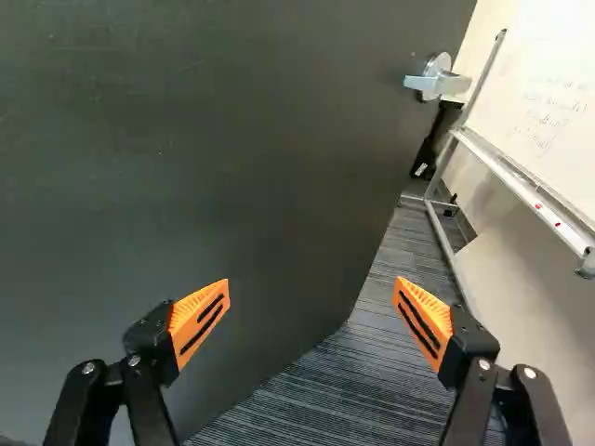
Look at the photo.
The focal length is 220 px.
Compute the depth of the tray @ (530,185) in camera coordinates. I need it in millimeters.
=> 874
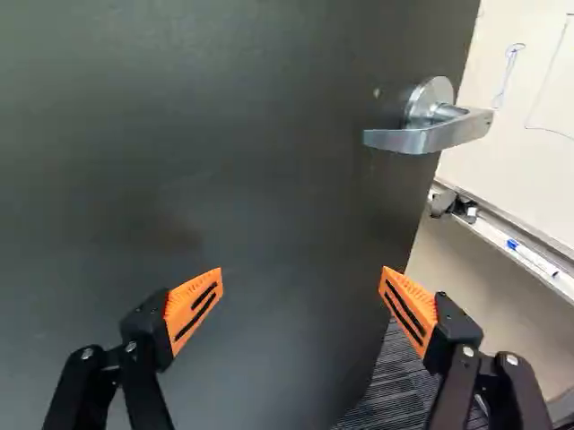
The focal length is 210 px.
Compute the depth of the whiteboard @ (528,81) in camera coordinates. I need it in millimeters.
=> 479
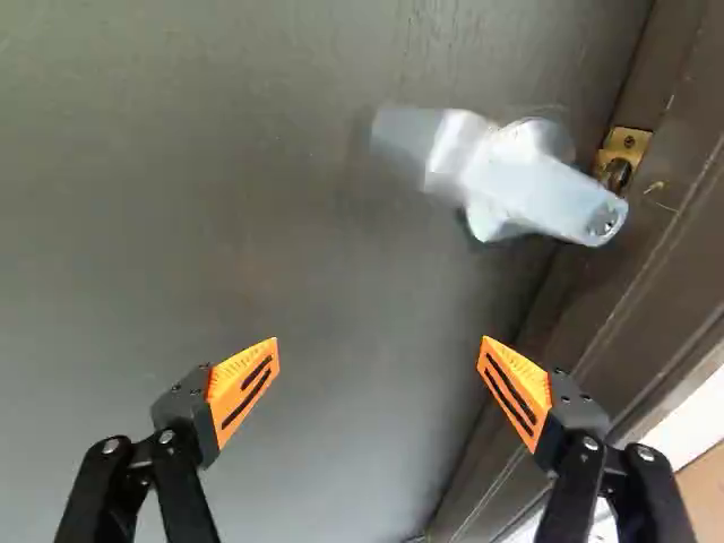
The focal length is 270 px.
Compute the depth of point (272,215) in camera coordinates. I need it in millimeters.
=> 134
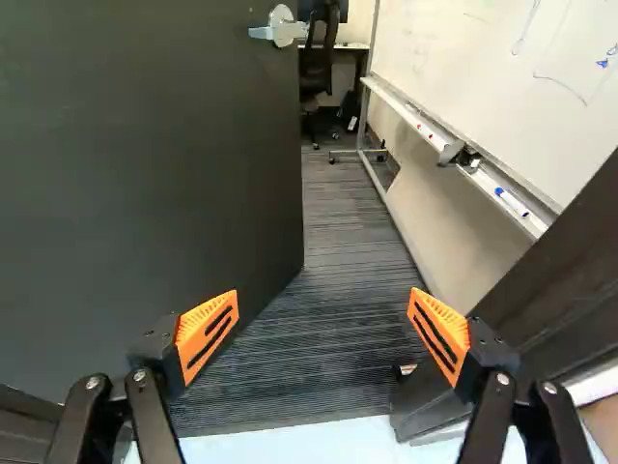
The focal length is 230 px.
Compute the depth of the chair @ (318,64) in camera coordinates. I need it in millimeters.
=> 2082
